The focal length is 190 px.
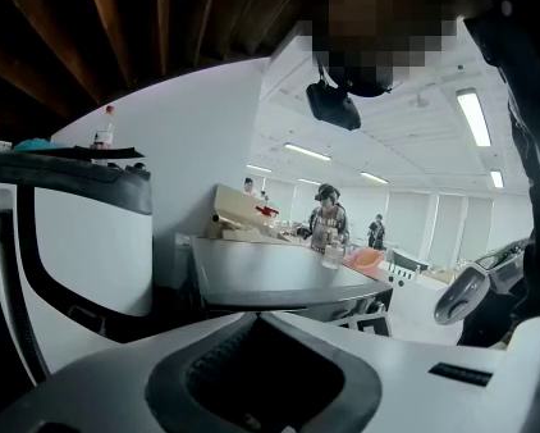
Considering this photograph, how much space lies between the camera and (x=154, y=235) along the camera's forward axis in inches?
58.25

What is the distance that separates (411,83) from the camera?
5.210 ft

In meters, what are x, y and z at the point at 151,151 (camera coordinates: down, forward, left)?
(-0.529, 1.358, 0.953)

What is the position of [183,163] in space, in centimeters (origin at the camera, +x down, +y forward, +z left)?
(-45.4, 150.8, 72.7)

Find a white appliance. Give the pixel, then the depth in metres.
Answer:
(82,249), 0.285 metres

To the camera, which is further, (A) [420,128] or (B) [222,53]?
(A) [420,128]

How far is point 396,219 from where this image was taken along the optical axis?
212.20 inches

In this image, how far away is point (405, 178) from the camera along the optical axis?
4.645 metres

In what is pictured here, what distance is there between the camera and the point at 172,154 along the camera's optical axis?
1.445 meters

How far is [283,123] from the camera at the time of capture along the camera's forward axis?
3480mm

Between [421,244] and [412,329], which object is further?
[421,244]

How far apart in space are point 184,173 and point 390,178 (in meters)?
5.477

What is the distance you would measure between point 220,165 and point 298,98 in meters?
1.790

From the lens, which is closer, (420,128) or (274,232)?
(274,232)

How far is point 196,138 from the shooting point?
1517mm

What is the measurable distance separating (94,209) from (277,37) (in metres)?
2.003

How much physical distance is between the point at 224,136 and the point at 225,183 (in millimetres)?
435

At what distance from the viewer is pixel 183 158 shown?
1497mm
